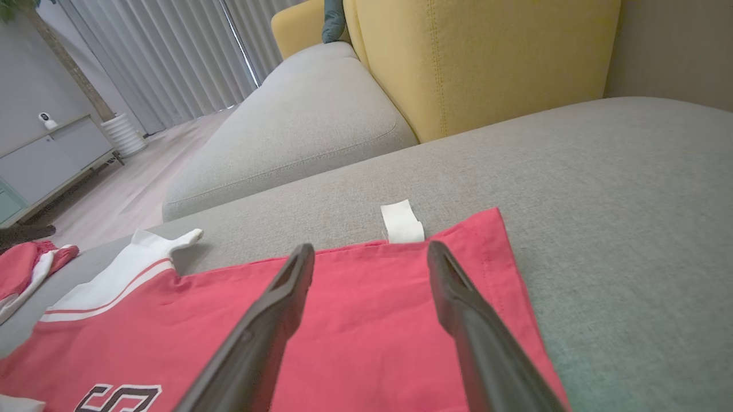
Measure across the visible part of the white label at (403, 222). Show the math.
True size ≈ 2.6 cm
Endpoints: (385, 227), (417, 219)
Size in the image = √((417 - 385)² + (227 - 219)²) = 33 px
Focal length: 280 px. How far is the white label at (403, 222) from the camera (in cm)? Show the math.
Depth = focal length · true size / size in the image = 280 · 2.6 / 33 = 22.1 cm
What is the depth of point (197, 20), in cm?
289.4
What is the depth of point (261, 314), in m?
0.077
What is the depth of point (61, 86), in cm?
246.0
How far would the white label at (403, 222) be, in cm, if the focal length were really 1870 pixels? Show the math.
Depth = focal length · true size / size in the image = 1870 · 2.6 / 33 = 147.3 cm
